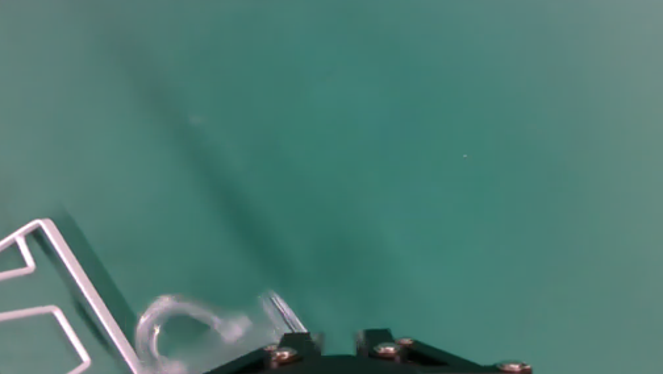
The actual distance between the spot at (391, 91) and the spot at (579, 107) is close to 13.2 centimetres.
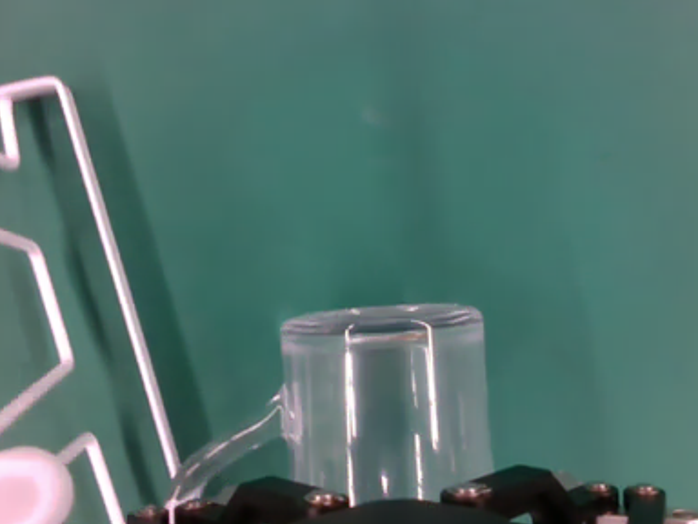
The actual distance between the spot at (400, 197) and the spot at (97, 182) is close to 11.7 centimetres.
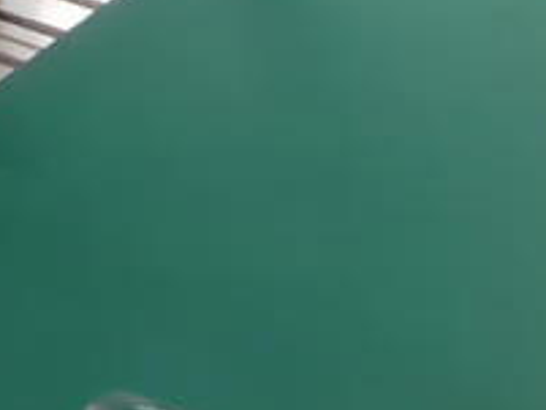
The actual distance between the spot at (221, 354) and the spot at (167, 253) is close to 7.2 centimetres.
